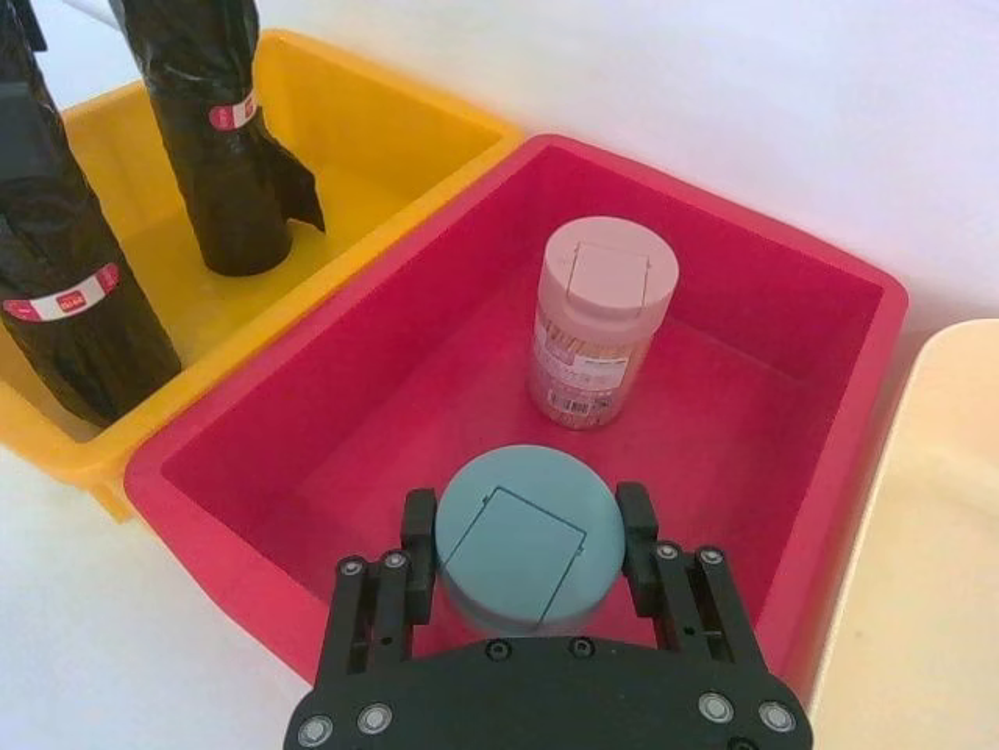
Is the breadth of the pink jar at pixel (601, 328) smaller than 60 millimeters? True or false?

true

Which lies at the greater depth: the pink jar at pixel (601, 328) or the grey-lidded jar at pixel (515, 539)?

the pink jar

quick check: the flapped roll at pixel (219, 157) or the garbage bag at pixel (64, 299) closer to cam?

the garbage bag

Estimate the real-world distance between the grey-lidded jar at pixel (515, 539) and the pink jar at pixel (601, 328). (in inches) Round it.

4 inches

